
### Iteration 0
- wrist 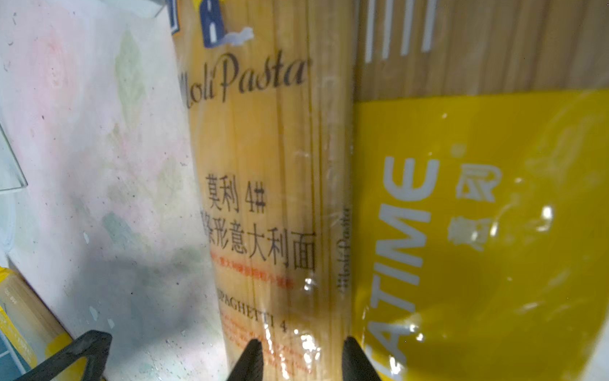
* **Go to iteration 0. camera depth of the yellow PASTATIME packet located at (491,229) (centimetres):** 6.9
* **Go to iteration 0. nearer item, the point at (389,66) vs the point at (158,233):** point at (389,66)

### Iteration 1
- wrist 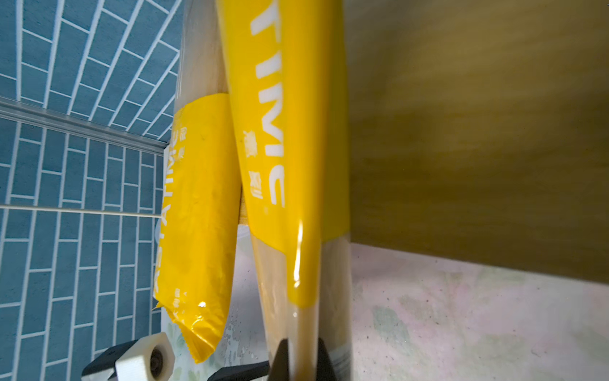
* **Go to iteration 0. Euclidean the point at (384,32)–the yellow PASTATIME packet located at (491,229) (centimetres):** 5.9
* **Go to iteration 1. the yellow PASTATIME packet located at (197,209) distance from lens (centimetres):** 16.6
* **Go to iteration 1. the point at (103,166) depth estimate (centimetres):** 66.3
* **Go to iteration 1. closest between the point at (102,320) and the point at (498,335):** point at (498,335)
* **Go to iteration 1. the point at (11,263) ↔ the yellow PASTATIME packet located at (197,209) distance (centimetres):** 64.5
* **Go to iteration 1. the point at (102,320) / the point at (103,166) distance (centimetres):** 37.5
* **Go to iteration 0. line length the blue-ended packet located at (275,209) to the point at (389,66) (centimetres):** 5.3
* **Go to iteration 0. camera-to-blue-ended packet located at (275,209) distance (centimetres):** 8.4
